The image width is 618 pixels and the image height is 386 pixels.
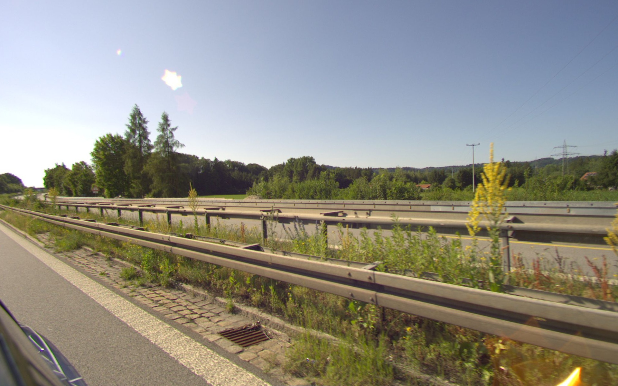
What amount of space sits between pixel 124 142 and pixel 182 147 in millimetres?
18909

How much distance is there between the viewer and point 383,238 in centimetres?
723

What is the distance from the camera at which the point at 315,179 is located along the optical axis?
78.2 ft

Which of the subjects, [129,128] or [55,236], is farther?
[129,128]

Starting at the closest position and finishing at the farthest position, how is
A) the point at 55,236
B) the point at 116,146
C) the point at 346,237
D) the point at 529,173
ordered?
the point at 346,237, the point at 55,236, the point at 529,173, the point at 116,146

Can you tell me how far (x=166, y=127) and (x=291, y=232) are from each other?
4337cm

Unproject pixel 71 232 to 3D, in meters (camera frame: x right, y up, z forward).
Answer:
(-7.63, -1.29, 10.54)

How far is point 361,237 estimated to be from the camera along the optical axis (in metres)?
7.67

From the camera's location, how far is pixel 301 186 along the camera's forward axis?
24.2 meters

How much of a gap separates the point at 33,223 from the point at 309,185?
15.6 metres

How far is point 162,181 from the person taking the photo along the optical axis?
45.0 metres

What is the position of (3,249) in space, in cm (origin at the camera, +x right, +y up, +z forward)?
(-879, -164, 937)

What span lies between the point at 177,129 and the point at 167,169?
5966 millimetres

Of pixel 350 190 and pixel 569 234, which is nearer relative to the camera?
pixel 569 234

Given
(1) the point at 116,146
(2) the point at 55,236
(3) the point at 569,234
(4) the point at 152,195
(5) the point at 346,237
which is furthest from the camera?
(1) the point at 116,146

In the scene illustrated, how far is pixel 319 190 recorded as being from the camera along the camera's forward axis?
22.8 meters

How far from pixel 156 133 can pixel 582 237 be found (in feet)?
165

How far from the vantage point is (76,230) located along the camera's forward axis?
10.3 metres

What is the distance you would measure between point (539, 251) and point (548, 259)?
0.55 metres

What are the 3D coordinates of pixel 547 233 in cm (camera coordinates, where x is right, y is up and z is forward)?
(261, -43, 344)

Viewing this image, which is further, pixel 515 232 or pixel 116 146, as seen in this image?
pixel 116 146

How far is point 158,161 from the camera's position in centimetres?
4628

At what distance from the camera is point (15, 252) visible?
8.89m
